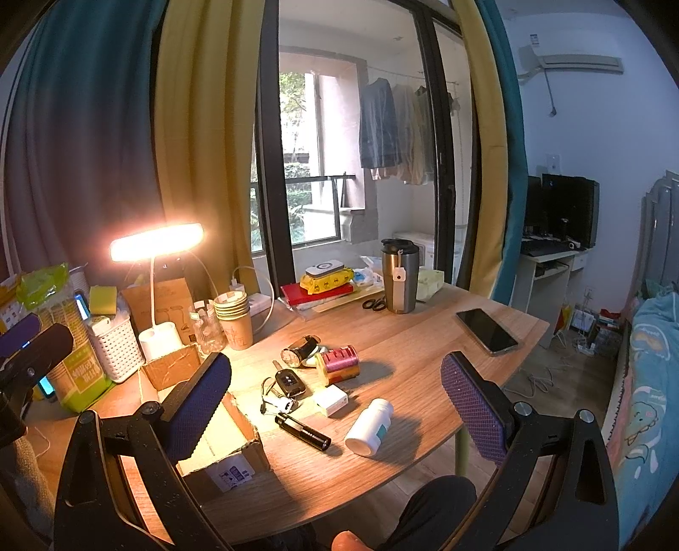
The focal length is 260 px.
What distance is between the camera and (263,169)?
72.1 centimetres

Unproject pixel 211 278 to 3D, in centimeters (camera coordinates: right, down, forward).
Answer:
(-32.0, 0.3, 62.3)

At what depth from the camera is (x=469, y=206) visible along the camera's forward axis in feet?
4.097

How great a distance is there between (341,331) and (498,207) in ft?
3.100

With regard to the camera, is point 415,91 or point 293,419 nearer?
point 293,419

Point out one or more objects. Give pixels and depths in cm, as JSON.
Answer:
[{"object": "lamplit wooden bench", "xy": [403, 339], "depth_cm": 51.3}, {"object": "car key", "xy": [290, 382], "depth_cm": 39.9}]

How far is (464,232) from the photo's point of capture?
1288 mm

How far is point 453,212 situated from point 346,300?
83.4 centimetres

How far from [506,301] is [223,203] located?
4.047 feet

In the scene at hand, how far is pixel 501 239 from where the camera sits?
1.013 m

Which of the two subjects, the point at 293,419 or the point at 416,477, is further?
the point at 416,477

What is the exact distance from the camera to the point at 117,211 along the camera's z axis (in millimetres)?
459

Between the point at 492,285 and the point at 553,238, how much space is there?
724mm

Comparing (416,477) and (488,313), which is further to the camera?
(416,477)

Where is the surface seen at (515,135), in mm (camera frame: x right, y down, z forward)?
(824, -647, 854)

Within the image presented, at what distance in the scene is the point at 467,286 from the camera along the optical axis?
48.85 inches

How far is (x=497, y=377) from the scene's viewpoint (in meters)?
0.359

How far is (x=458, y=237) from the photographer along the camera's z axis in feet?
4.249
